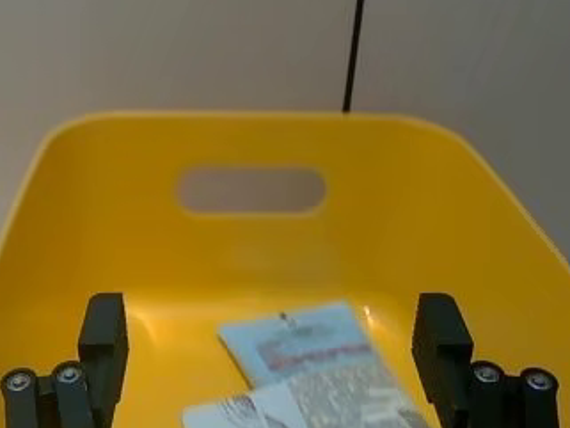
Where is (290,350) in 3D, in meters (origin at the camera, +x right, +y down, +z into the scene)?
(0.002, 0.068, 0.353)

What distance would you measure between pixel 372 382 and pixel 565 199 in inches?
7.69

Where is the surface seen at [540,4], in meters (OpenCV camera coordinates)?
(0.133, -0.110, 0.369)

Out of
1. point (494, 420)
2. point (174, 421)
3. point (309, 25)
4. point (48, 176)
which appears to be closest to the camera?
point (494, 420)

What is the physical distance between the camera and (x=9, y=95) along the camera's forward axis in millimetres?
363

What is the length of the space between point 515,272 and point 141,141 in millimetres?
182

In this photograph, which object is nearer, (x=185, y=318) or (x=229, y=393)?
(x=229, y=393)

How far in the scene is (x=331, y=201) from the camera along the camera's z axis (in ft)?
1.228

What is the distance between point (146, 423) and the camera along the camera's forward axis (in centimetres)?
33.3

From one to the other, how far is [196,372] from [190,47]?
0.554 feet

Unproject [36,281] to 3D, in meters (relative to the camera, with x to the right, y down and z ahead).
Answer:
(-0.109, 0.030, 0.301)

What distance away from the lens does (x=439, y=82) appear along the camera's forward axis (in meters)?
0.389

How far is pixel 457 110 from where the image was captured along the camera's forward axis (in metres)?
0.400

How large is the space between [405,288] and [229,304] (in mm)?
97

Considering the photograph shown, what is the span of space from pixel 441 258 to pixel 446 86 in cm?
10.0

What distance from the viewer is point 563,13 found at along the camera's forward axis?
0.373 m

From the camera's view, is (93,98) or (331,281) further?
(331,281)

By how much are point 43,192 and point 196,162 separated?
0.079m

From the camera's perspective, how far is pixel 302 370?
13.30 inches

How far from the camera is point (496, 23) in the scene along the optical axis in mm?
373

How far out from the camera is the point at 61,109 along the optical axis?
0.371m

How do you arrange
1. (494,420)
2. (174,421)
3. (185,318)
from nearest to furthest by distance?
1. (494,420)
2. (174,421)
3. (185,318)
